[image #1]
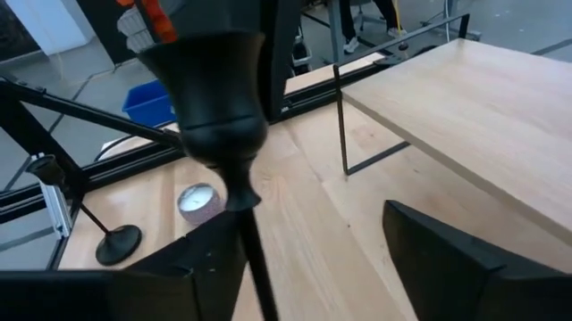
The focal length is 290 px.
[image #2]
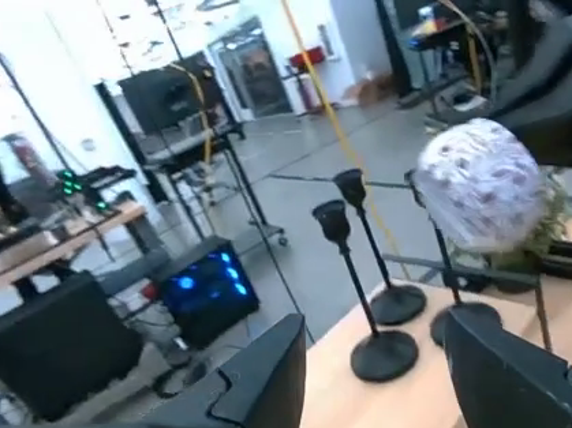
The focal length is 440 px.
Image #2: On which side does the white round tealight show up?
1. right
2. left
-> 1
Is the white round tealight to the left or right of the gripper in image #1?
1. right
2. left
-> 2
